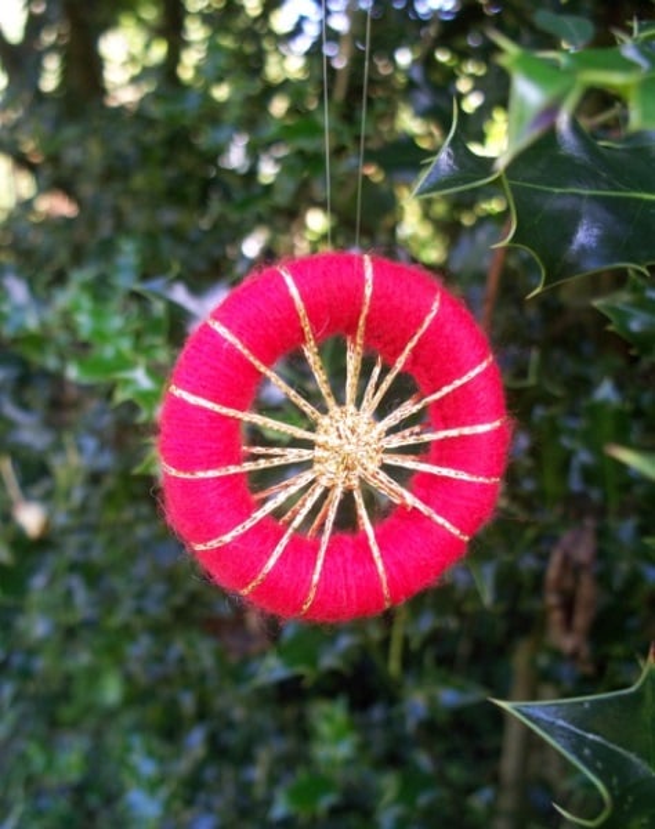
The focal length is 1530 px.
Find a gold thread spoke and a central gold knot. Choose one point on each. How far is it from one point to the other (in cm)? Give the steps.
Gold thread spoke: pixel (359, 336), depth: about 24.4 cm
Central gold knot: pixel (346, 446), depth: about 24.5 cm
Offset across the image: about 1.8 cm
Depth offset = 24.5 - 24.4 = 0.1 cm
Straight-line distance = sqrt(offset across the image^2 + depth offset^2) = sqrt(1.8^2 + 0.1^2) = 1.8 cm
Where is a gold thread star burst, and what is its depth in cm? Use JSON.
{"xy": [337, 444], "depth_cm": 24.5}
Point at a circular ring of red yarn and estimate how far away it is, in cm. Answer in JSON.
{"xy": [239, 391], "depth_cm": 23.8}
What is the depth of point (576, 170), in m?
0.242
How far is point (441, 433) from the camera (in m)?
0.244
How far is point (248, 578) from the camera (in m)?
0.239
